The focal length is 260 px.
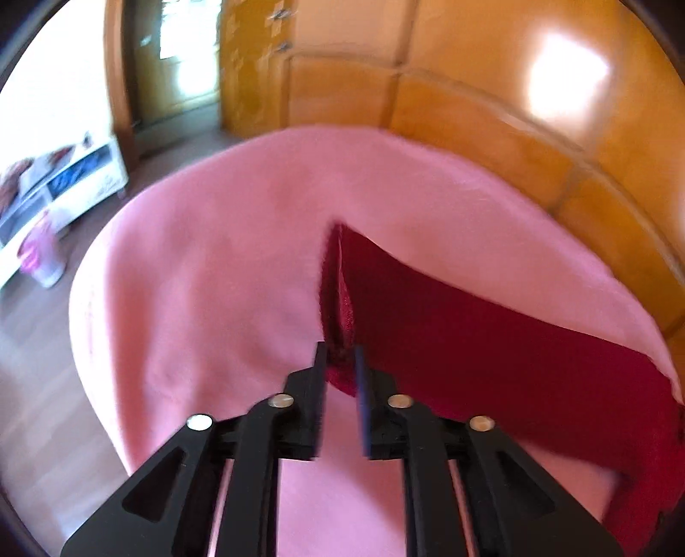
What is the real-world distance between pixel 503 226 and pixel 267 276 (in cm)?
26.3

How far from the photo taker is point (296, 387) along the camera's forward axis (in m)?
0.08

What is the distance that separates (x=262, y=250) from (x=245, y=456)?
16.7cm

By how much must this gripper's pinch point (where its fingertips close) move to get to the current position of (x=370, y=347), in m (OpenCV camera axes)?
(0.016, 0.002, 0.019)

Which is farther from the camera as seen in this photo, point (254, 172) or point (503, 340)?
point (254, 172)

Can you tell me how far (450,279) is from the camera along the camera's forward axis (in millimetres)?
200

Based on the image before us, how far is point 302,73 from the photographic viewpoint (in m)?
0.51

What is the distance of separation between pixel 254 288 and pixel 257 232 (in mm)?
58

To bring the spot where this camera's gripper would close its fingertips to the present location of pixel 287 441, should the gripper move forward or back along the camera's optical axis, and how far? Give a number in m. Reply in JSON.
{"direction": "back", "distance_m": 0.069}

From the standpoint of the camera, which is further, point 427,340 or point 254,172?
point 254,172

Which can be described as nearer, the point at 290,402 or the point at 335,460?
the point at 290,402

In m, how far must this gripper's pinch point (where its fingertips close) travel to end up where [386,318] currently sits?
0.04

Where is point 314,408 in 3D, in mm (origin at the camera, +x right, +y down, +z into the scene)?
(-9, 37, 74)

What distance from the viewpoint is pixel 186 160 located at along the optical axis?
1.30m

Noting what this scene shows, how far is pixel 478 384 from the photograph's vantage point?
0.14 metres

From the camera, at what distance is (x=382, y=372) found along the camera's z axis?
0.09 m

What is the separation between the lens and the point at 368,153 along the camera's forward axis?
328mm

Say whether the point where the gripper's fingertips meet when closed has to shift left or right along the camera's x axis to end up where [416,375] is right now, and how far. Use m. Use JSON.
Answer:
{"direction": "right", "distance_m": 0.042}

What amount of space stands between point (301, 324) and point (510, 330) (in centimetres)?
15.0

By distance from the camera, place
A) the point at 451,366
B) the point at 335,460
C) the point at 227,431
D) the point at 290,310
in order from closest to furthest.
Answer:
the point at 227,431 → the point at 335,460 → the point at 451,366 → the point at 290,310

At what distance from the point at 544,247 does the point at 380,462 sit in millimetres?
301

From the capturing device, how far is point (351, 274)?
7.22 inches

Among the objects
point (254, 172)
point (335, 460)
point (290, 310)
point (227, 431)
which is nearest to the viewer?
point (227, 431)

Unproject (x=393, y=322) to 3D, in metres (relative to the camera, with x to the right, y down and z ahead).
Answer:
(0.031, 0.024, 0.160)

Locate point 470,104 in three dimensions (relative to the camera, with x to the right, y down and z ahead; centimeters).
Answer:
(21.0, -29.6, 32.2)

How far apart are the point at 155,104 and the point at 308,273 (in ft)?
9.70

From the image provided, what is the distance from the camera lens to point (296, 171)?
0.28m
